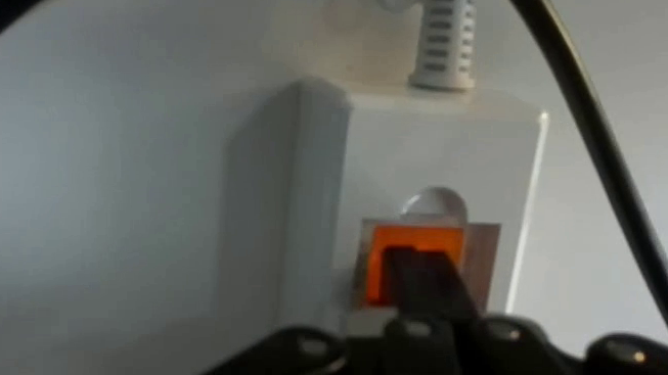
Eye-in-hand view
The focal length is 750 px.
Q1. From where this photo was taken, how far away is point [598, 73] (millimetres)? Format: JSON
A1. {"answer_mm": 208}

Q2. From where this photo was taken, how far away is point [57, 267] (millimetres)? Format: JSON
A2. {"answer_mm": 187}

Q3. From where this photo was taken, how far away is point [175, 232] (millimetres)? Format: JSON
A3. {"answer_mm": 191}

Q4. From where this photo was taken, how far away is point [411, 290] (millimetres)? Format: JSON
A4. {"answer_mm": 146}

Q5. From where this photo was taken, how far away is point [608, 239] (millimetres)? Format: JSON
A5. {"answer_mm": 222}

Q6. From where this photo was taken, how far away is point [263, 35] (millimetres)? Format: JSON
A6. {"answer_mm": 184}

